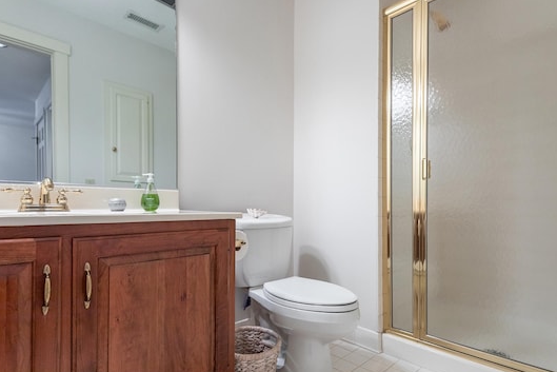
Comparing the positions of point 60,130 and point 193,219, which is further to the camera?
point 60,130

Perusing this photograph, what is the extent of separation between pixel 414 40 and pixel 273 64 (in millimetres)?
857

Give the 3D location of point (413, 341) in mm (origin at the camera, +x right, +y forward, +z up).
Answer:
(709, 1639, -822)

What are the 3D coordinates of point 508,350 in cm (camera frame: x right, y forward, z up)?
(103, 139, -74)

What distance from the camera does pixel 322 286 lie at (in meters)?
1.50

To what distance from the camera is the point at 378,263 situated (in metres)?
1.74

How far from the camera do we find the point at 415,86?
1742 millimetres

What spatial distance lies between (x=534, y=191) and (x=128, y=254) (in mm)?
1641

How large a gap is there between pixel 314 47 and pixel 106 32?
4.09 ft

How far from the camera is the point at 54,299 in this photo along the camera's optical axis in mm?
790

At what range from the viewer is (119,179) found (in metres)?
1.42

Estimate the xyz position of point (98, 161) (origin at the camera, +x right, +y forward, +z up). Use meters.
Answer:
(-0.78, 1.37, 0.10)

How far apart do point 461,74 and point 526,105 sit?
0.33m

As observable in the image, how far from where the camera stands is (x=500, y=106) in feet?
4.93

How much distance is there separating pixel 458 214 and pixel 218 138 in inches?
52.6

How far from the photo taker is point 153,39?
1.57 metres

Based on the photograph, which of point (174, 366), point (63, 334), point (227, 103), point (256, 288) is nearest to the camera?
point (63, 334)

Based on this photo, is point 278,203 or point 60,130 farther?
point 278,203

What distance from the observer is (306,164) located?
2150 mm

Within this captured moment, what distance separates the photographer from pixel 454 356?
1.49 metres

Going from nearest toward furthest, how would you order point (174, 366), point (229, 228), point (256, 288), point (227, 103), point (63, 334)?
1. point (63, 334)
2. point (174, 366)
3. point (229, 228)
4. point (256, 288)
5. point (227, 103)

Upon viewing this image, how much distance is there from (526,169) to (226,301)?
1.41 meters

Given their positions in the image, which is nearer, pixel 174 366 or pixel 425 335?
pixel 174 366
